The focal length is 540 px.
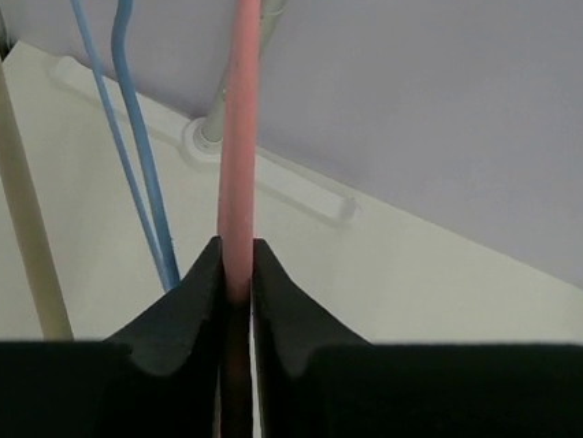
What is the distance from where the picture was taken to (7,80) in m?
0.543

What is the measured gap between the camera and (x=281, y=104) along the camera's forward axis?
531mm

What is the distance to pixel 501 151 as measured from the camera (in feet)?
1.641

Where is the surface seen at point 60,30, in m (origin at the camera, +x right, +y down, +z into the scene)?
(-0.240, -0.195, 0.524)

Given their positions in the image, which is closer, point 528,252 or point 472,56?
point 472,56

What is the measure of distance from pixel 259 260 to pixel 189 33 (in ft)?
1.326

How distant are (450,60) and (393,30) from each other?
0.170ft

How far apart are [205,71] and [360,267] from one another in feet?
0.892

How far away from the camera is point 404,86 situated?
0.458 meters

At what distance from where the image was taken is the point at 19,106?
53.8 centimetres

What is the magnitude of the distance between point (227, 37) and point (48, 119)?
0.225 m

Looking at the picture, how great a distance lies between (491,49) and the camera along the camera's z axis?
0.397m

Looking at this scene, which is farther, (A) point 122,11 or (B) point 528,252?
(B) point 528,252

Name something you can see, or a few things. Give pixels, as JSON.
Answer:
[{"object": "pink hanger", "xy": [242, 111]}]

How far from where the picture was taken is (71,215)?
20.53 inches

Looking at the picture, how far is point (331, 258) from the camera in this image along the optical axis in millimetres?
601

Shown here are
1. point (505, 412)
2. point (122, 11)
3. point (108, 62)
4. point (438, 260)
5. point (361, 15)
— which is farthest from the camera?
point (438, 260)

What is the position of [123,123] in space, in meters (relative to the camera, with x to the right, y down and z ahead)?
(-0.184, -0.104, 0.567)
